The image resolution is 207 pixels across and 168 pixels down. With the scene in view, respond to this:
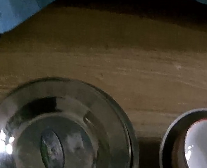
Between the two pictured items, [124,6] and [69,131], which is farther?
[124,6]

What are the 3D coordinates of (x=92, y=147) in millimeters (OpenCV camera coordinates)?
(-13, 66, 232)

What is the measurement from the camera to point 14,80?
0.280 meters

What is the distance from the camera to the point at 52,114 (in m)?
0.244

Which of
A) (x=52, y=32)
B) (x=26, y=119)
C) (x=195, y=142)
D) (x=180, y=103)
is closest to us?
(x=195, y=142)

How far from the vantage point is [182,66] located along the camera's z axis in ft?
1.048

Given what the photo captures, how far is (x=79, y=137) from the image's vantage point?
23.8 cm

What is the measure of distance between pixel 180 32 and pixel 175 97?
0.133m

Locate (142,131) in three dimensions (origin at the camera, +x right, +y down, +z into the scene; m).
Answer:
(0.045, 0.055, 0.256)

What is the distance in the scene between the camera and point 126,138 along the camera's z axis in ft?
0.727

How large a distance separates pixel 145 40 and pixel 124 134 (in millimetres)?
171

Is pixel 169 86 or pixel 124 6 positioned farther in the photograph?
pixel 124 6

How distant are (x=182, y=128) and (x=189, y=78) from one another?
12.2cm

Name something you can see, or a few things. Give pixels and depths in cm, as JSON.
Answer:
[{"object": "wooden table", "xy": [158, 67], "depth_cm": 31.2}]

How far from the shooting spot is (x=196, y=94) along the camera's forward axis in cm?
29.3

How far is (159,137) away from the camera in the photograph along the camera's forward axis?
0.252 metres

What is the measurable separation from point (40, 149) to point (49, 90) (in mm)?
63

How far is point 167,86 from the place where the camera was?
29.5 cm
